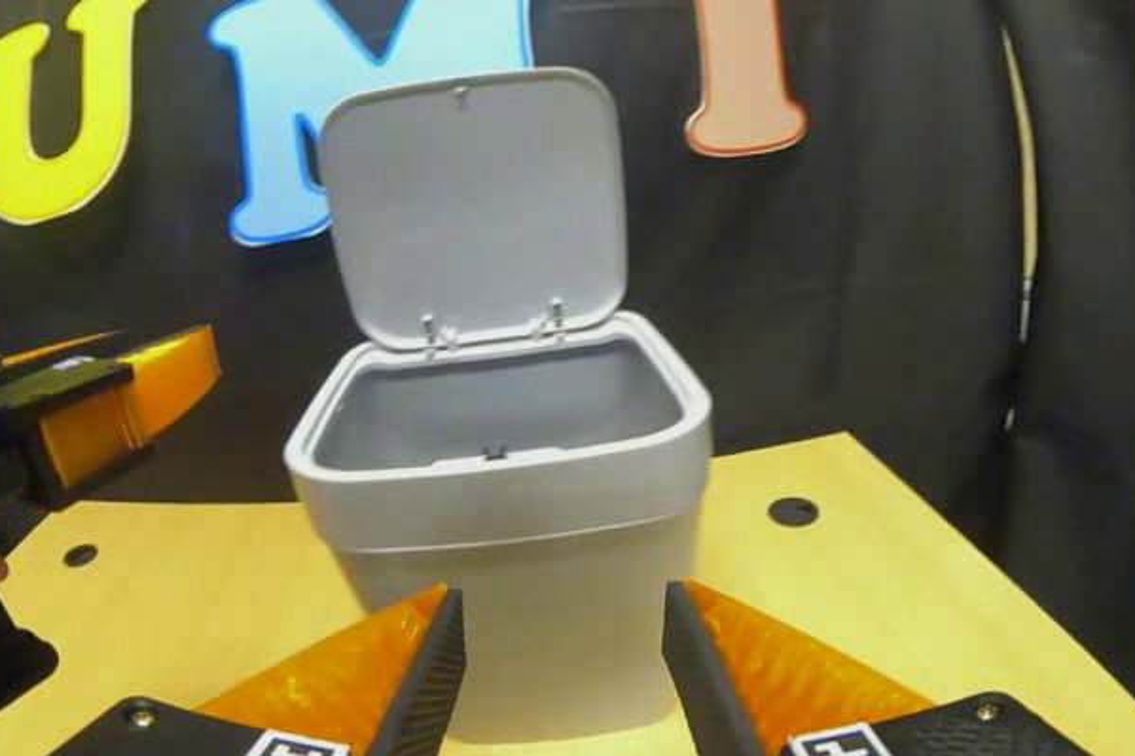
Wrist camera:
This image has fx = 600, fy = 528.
Side to side, the width of the lid is about 18.6 cm.
The estimated depth of the bin from the camera is 39.9 cm.
As the crow flies, the lid seen at x=472, y=160 to the bin seen at x=499, y=315 is 11.7 cm.
